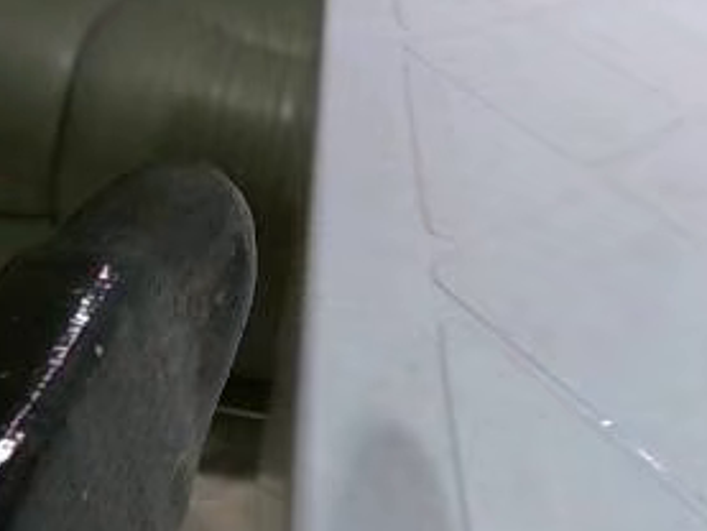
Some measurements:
> What distance separates the spot at pixel (657,425) from the camera? Give it in inches.
9.8
> Is it the case that the spot at pixel (511,75) is closer to the camera than the spot at pixel (519,391)? Reply YES or NO.
NO
> Tell me which of the spot at pixel (310,373) and the spot at pixel (437,208) is more distant from the lens.
spot at pixel (437,208)
